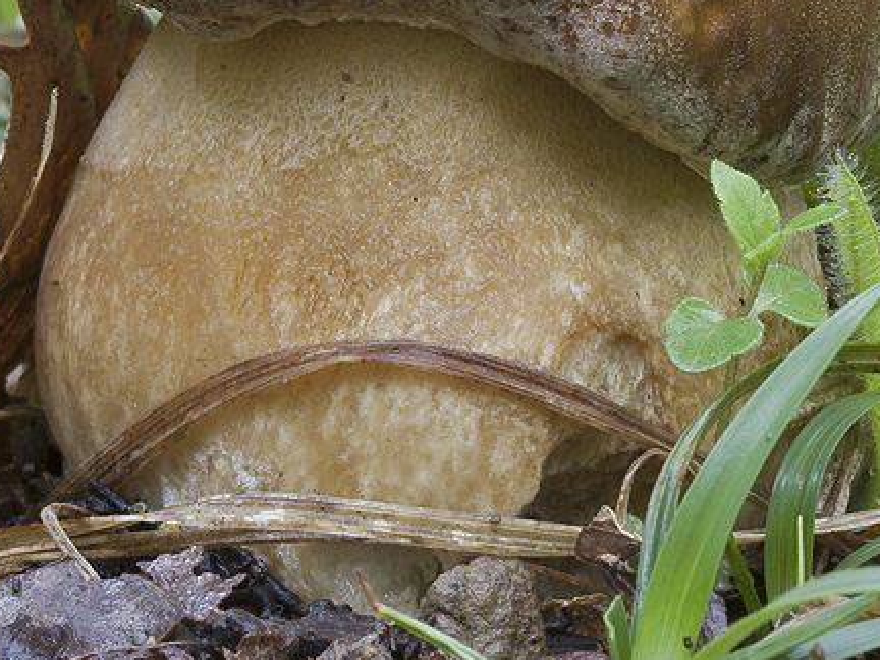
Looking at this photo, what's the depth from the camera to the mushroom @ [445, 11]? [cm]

24.0 cm

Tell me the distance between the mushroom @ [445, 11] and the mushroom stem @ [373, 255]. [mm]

28 mm

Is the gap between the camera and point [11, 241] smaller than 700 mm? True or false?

true

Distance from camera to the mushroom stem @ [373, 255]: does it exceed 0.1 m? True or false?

true

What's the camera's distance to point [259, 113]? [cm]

25.7 cm

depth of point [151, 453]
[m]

0.253 m

